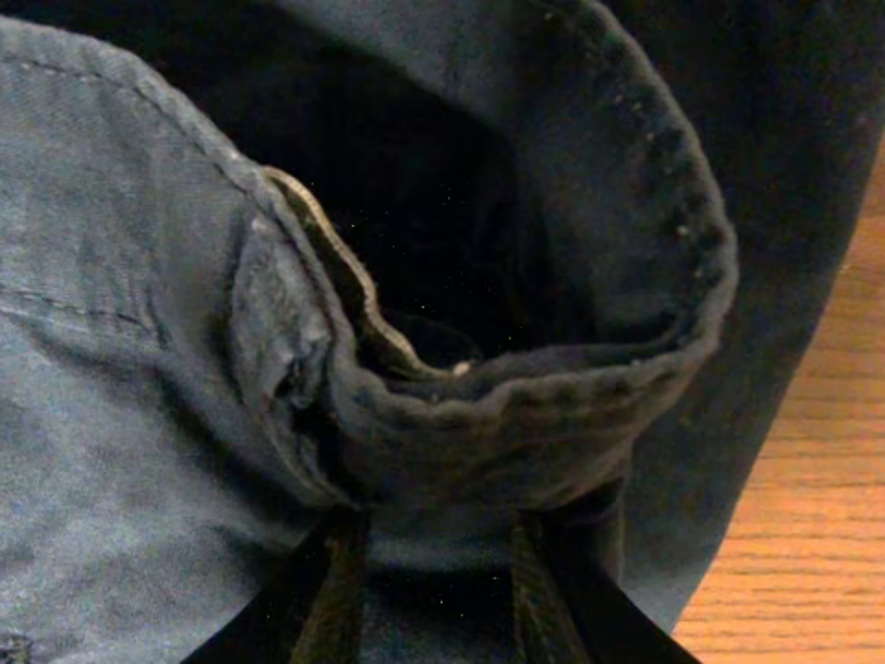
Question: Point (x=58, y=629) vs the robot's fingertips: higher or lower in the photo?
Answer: In the photo, point (x=58, y=629) appears lower than the robot's fingertips.

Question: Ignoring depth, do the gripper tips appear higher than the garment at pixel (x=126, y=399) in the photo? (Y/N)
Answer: N.

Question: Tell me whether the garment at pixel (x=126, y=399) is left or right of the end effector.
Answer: That's left.

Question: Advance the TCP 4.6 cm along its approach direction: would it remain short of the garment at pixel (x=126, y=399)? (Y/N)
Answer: N

